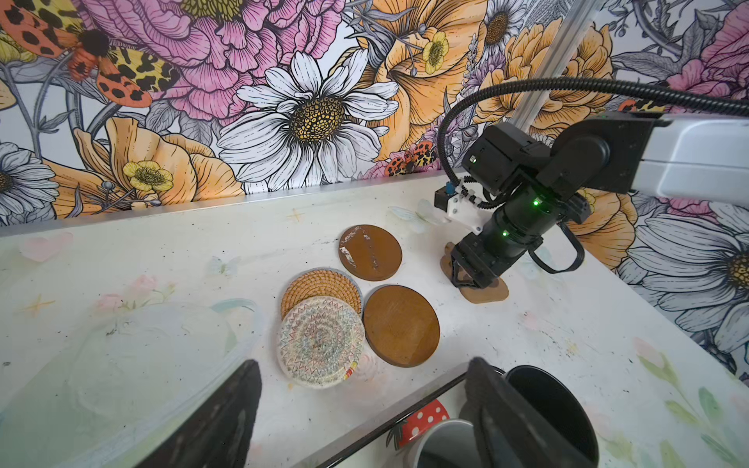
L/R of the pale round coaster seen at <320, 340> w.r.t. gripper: left
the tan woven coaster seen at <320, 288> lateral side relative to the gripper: left
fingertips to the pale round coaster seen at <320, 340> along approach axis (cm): 17.1
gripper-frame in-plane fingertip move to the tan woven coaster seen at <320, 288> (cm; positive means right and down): -6.1, 15.7
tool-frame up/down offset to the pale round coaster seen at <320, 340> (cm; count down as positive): 17.6
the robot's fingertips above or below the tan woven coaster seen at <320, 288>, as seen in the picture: below
